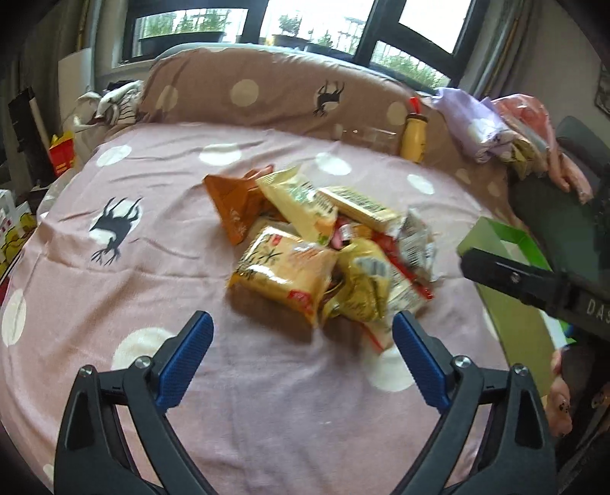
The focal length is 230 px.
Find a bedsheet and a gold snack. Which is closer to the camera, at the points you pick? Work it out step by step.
Bedsheet: pixel (293, 408), depth ≈ 13.9 cm
Gold snack: pixel (286, 269), depth ≈ 19.1 cm
Depths: 13.9 < 19.1
Closer: bedsheet
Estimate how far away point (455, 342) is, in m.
0.203
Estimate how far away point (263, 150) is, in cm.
36.6
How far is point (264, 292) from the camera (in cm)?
18.5
